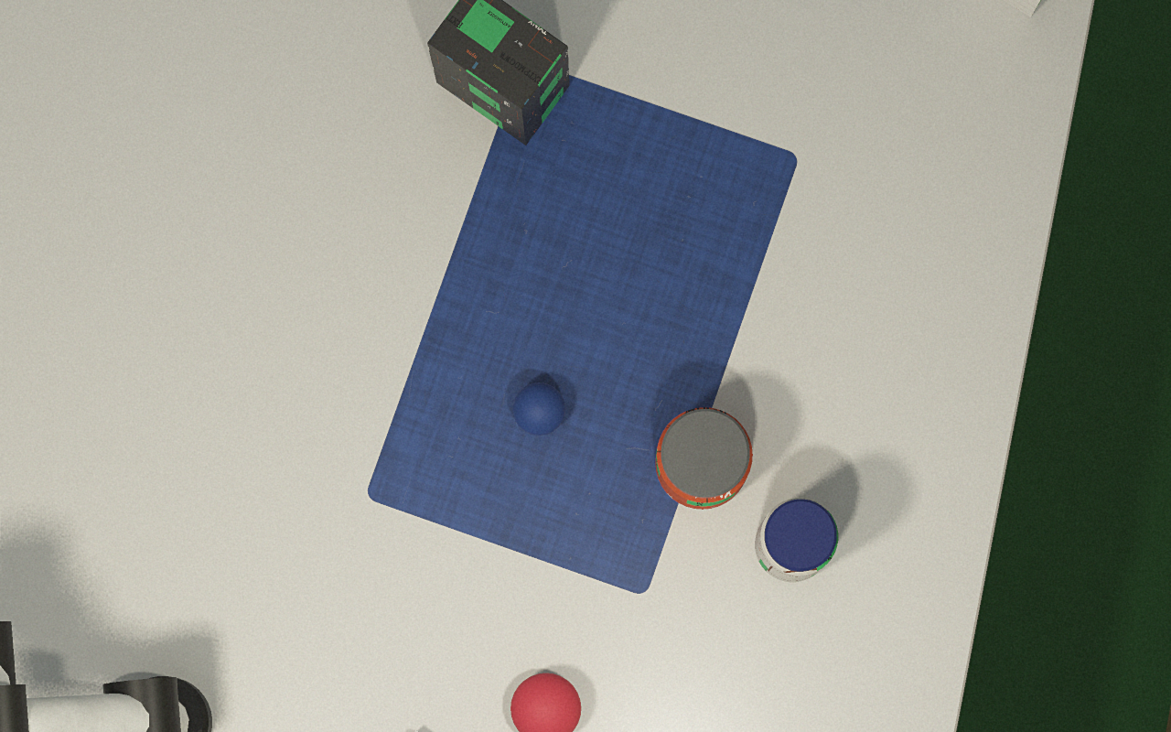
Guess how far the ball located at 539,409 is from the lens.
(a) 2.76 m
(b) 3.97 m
(a) 2.76 m
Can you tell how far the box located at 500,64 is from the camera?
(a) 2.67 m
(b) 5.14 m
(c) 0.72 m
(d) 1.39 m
(a) 2.67 m
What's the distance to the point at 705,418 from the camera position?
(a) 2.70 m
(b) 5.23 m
(a) 2.70 m
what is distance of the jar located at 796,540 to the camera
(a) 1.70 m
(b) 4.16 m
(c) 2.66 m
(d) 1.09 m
(c) 2.66 m
